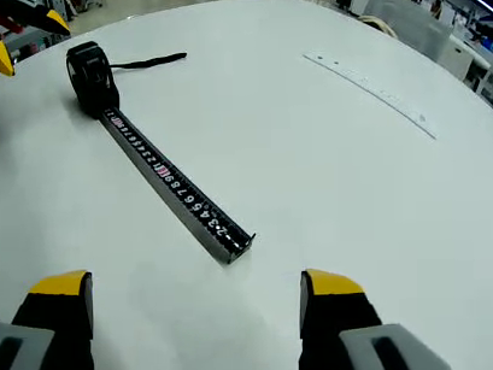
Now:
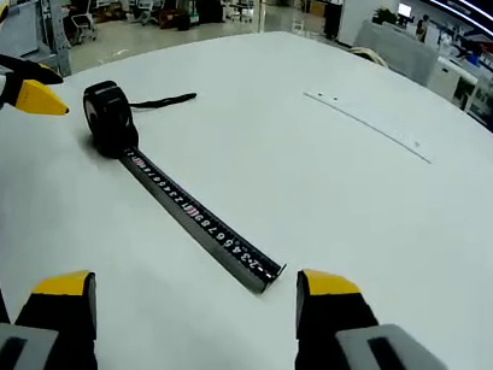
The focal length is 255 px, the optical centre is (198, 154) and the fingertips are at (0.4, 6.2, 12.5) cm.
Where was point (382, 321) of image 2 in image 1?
[385, 320]
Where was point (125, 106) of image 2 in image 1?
[105, 66]
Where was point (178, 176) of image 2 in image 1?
[157, 137]
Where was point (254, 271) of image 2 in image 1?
[222, 241]
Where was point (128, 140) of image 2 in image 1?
[109, 100]
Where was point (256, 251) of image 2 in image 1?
[226, 218]
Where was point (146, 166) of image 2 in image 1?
[124, 126]
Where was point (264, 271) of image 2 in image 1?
[232, 240]
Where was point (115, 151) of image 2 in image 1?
[96, 111]
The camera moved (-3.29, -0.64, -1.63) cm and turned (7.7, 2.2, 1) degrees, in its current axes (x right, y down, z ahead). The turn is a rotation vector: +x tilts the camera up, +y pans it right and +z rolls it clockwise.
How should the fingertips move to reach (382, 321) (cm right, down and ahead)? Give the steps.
Match in image 1: (385, 320)
Lens distortion: too large to triangulate
Estimated depth: about 14.3 cm
Right of the camera: about 16.2 cm
Down from the camera: about 14.7 cm
From the fingertips = (right, down, depth) - fingertips = (16.2, 14.7, 14.3) - (0.4, 6.2, 12.5) = (15.8, 8.5, 1.8) cm
Would the fingertips close on that exact spot? no
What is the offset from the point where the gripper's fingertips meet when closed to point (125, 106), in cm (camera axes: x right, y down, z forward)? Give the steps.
Match in image 1: (105, 66)
Lens distortion: too large to triangulate
Estimated depth: about 29.9 cm
Right of the camera: about -8.9 cm
Down from the camera: about -5.8 cm
From the fingertips = (right, down, depth) - fingertips = (-8.9, -5.8, 29.9) - (0.4, 6.2, 12.5) = (-9.3, -12.0, 17.4) cm
Would the fingertips close on that exact spot? no
